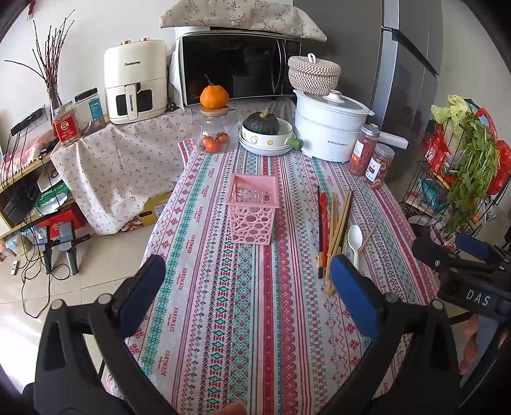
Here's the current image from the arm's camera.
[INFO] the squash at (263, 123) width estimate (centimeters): 9.4
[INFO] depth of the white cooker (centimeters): 45.8
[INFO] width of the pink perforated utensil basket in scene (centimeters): 6.7
